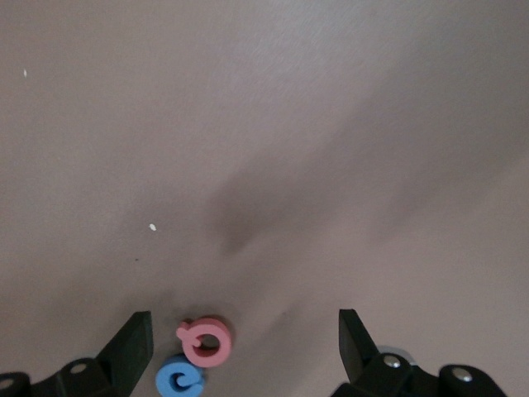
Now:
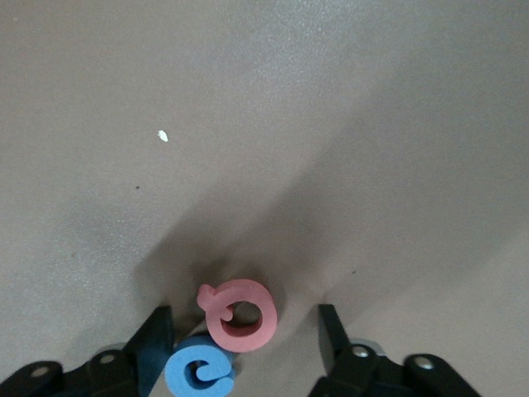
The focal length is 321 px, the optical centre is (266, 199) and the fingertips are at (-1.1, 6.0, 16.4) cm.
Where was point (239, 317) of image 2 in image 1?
[205, 343]
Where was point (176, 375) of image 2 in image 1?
[164, 382]
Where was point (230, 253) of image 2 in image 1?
[199, 300]
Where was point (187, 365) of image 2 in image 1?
[171, 376]
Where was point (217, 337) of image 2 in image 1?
[190, 357]
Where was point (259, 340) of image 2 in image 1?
[218, 359]
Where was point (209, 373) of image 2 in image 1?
[185, 381]
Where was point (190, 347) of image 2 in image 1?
[172, 364]
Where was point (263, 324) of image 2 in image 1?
[221, 349]
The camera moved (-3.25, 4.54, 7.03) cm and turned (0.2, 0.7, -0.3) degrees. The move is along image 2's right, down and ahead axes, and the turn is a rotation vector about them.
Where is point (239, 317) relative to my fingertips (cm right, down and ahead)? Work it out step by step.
Match in image 1: (205, 343)
Lens distortion: small
Without the rotation = (205, 343) rotated by (-0.2, -0.7, 0.3) degrees = (200, 344)
Disparity in x = 200 - 239 = -39 px
Pixels from centre = 200 - 266 = -66 px
Depth = (focal length * move right - pixels from centre * move ahead) / disparity = (321 * (-3.25) - (-66) * 7.03) / (-39) = (-1043.25 - (-463.98)) / (-39) = -579.27 / (-39) = 14.9 cm
Right of the camera = (x - centre x) * depth / focal length = (239 - 266) * 14.9 / 321 = -1.3 cm
Down from the camera = (y - centre y) * depth / focal length = (317 - 199) * 14.9 / 321 = 5.5 cm
Offset = (right, down, depth) - fingertips = (-1.3, 5.5, 14.9) - (-1.1, 6.0, 16.4) = (-0.2, -0.5, -1.5) cm
Would closing now pinch that exact spot? yes
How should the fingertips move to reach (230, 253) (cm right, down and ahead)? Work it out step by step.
Match in image 1: (199, 300)
Lens distortion: small
Without the rotation = (199, 300) rotated by (-0.2, -0.7, 0.3) degrees = (194, 301)
Disparity in y = 301 - 253 = 48 px
Pixels from centre = 301 - 199 = 102 px
Depth = (focal length * move down - pixels from centre * move ahead) / disparity = (321 * 4.54 - 102 * 7.03) / 48 = (1457.34 - 717.06) / 48 = 740.28 / 48 = 15.4 cm
Right of the camera = (x - centre x) * depth / focal length = (230 - 266) * 15.4 / 321 = -1.7 cm
Down from the camera = (y - centre y) * depth / focal length = (253 - 199) * 15.4 / 321 = 2.6 cm
Offset = (right, down, depth) - fingertips = (-1.7, 2.6, 15.4) - (-1.1, 6.0, 16.4) = (-0.6, -3.4, -1.0) cm
Would closing now pinch that exact spot? no
